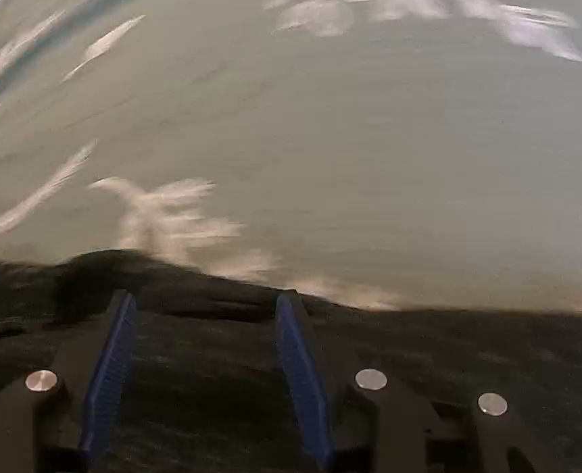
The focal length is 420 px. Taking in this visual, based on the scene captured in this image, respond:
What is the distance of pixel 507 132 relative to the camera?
0.688 ft

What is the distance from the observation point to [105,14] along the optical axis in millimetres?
438

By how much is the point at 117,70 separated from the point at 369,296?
335 mm

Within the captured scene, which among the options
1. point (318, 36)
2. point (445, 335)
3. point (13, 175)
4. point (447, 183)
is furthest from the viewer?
point (13, 175)

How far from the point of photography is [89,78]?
381mm

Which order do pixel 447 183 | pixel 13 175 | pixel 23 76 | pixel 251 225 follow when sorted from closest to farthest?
pixel 447 183
pixel 251 225
pixel 13 175
pixel 23 76

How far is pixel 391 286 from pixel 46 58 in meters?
0.51

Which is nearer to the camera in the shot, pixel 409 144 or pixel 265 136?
pixel 409 144

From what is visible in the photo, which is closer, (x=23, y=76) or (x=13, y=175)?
(x=13, y=175)

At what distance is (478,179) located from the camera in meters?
0.20

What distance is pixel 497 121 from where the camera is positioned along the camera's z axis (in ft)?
0.70

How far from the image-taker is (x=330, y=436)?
73 mm

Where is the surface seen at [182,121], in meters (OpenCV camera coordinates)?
(-0.082, -0.088, 0.301)

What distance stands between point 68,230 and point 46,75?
269mm

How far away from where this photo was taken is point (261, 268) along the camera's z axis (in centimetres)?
22.4

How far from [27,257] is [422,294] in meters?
0.29

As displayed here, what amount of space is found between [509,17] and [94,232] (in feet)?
1.12

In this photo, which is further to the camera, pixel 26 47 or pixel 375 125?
pixel 26 47

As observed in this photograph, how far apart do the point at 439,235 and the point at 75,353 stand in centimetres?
17.1

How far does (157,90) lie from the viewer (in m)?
0.33

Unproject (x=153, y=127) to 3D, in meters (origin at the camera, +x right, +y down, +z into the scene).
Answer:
(-0.108, -0.087, 0.310)

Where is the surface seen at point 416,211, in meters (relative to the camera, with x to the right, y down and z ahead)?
(0.066, -0.012, 0.210)

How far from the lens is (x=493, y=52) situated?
0.23m
